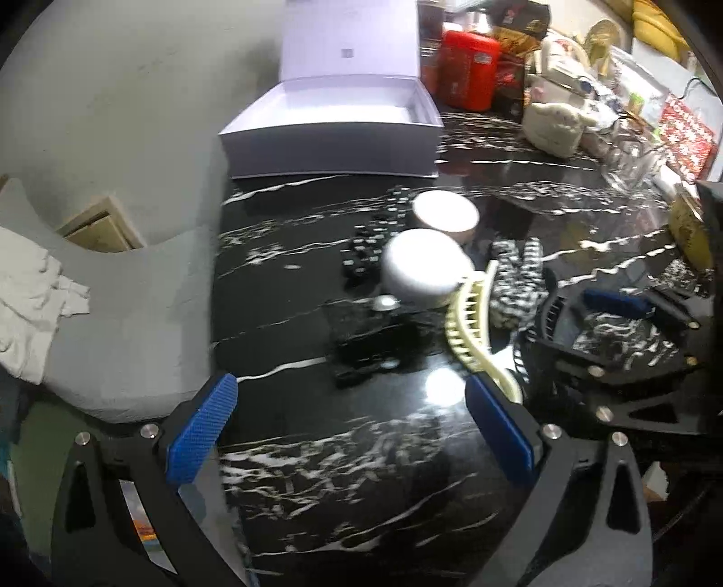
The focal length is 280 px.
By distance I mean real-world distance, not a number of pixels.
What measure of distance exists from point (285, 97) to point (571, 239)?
1.503 ft

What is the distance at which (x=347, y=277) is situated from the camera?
0.629ft

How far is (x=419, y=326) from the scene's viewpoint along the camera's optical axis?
0.437 feet

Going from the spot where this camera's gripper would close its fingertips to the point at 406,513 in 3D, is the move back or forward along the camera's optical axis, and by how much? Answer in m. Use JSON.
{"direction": "back", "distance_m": 0.024}

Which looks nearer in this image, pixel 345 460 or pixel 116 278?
pixel 345 460

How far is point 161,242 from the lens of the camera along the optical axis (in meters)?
0.708

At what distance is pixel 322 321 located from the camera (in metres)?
0.174

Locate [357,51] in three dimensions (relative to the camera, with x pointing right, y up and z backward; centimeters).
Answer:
(0.8, 37.8, -32.0)

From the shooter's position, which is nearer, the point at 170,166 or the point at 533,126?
the point at 533,126

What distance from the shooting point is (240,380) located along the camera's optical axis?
152 mm

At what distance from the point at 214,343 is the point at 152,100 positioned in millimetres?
620

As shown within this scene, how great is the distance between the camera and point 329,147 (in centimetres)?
24.3

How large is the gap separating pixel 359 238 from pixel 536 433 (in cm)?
14.8

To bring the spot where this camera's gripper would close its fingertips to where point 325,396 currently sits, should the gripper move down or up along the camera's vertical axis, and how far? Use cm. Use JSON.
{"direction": "down", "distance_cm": 2.5}

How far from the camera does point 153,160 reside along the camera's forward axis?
1.661 feet

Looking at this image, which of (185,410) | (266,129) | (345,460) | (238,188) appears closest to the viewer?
(185,410)

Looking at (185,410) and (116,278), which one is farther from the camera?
(116,278)

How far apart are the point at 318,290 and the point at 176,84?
606mm

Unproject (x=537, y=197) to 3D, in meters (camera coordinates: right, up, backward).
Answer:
(0.205, 0.102, -0.246)

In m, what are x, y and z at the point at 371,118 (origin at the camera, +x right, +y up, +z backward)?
(0.028, 0.250, -0.353)

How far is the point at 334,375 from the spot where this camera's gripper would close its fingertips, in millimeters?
29

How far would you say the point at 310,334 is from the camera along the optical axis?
0.169 m

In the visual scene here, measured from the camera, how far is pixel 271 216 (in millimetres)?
235

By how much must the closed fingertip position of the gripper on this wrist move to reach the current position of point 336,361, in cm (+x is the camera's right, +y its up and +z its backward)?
(-0.9, -0.7, -2.8)

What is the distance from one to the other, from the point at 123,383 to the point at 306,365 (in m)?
0.545

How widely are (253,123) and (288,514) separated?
39.4 centimetres

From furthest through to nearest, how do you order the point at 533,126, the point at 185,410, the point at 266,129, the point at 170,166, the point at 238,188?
1. the point at 170,166
2. the point at 533,126
3. the point at 238,188
4. the point at 266,129
5. the point at 185,410
